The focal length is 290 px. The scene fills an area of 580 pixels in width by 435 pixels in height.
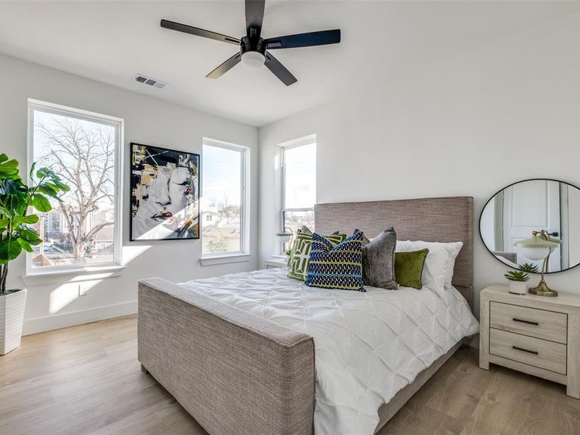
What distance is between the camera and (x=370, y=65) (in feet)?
9.39

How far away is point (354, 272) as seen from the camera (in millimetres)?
2125

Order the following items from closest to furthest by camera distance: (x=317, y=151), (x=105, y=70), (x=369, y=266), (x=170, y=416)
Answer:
(x=170, y=416) < (x=369, y=266) < (x=105, y=70) < (x=317, y=151)

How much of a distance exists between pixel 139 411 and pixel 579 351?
2717 mm

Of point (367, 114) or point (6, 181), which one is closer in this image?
point (6, 181)

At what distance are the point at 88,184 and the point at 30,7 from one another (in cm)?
166

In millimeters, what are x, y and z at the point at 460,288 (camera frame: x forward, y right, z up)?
(2616, 1502, -631)

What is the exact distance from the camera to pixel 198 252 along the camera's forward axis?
4020mm

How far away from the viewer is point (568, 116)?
2.23 meters

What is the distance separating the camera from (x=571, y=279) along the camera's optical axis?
221 cm

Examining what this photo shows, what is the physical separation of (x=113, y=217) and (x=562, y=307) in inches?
162

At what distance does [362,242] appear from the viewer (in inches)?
92.2

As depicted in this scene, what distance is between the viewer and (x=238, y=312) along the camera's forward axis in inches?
56.9

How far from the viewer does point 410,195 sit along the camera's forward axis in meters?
3.03

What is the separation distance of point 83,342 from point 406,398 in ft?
8.91

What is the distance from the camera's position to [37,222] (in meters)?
2.70

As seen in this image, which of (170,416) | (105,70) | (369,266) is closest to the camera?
(170,416)

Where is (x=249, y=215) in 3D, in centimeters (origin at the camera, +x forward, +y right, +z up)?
(466, -65, 3)

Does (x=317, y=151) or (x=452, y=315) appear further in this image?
(x=317, y=151)

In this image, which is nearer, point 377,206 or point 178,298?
point 178,298

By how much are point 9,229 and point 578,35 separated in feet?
15.4

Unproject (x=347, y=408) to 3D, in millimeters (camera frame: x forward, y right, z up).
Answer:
(1144, 223, -745)

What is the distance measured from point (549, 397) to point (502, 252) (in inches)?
41.0
